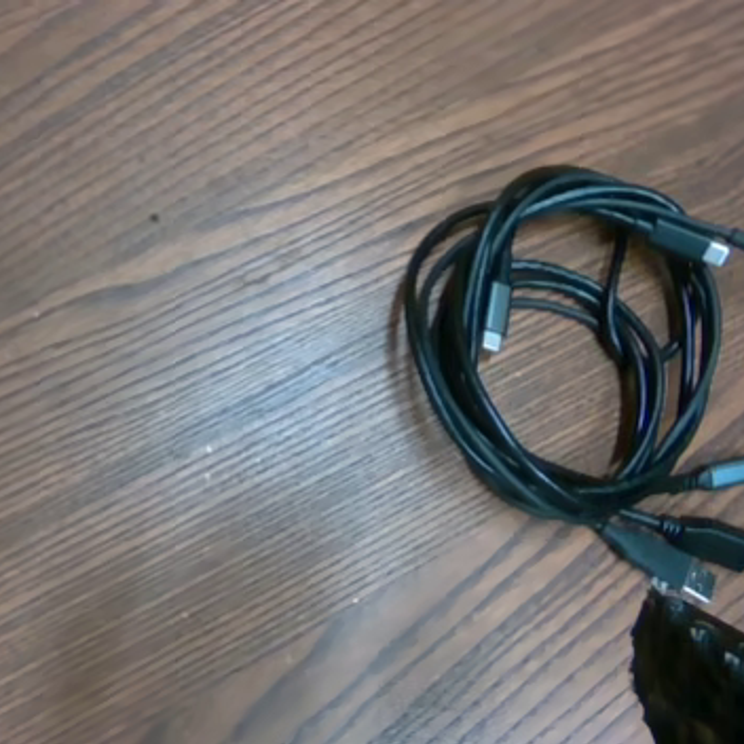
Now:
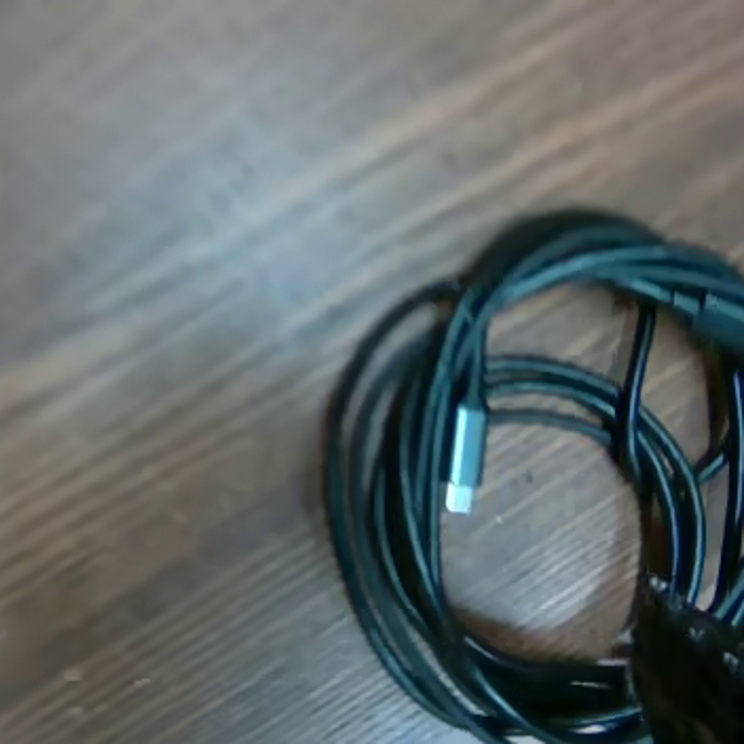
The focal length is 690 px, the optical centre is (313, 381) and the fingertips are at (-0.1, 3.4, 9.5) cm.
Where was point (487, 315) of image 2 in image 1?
[511, 223]
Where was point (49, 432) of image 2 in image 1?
[212, 281]
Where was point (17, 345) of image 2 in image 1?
[198, 224]
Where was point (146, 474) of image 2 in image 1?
[276, 315]
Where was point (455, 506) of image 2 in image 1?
[489, 345]
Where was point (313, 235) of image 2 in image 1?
[398, 177]
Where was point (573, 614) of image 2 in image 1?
[572, 447]
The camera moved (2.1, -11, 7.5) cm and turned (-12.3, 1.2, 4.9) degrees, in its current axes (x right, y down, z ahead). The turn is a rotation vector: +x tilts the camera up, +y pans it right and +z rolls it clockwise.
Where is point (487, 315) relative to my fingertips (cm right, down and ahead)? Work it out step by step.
Same point in image 1: (511, 223)
Lens distortion: small
With the camera's turn undone = (511, 223) rotated by (12.3, -1.2, -4.9) degrees = (489, 40)
Parallax in y = 40 - 315 = -275 px
Pixels from centre = 40 - 381 = -341 px
Depth = (focal length * move down - pixels from centre * move ahead) / parallax = (690 * (-11) - (-341) * 7.5) / (-275) = (-7590 - (-2557.5)) / (-275) = -5032.5 / (-275) = 18.3 cm
Right of the camera = (x - centre x) * depth / focal length = (487 - 313) * 18.3 / 690 = 4.6 cm
Down from the camera = (y - centre y) * depth / focal length = (315 - 381) * 18.3 / 690 = -1.8 cm
Offset = (right, down, depth) - fingertips = (4.6, -1.8, 18.3) - (-0.1, 3.4, 9.5) = (4.7, -5.2, 8.8) cm
Between the fingers? no
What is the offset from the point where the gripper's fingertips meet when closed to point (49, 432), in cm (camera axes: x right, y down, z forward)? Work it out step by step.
Same point in image 1: (212, 281)
Lens distortion: small
With the camera's turn undone = (212, 281) rotated by (12.3, -1.2, -4.9) degrees = (176, 132)
Parallax in y = 132 - 432 = -300 px
Pixels from centre = 132 - 381 = -249 px
Depth = (focal length * move down - pixels from centre * move ahead) / parallax = (690 * (-11) - (-249) * 7.5) / (-300) = (-7590 - (-1867.5)) / (-300) = -5722.5 / (-300) = 19.1 cm
Right of the camera = (x - centre x) * depth / focal length = (49 - 313) * 19.1 / 690 = -7.3 cm
Down from the camera = (y - centre y) * depth / focal length = (432 - 381) * 19.1 / 690 = 1.4 cm
Offset = (right, down, depth) - fingertips = (-7.3, 1.4, 19.1) - (-0.1, 3.4, 9.5) = (-7.2, -2.0, 9.6) cm
Between the fingers? no
